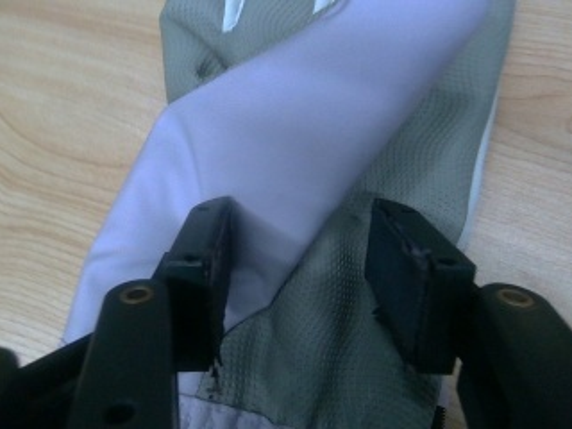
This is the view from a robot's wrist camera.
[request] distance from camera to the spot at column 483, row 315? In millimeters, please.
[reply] 66 mm
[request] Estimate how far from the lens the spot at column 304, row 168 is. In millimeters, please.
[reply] 94 mm
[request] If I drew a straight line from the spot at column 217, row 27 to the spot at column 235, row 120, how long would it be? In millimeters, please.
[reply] 63 mm
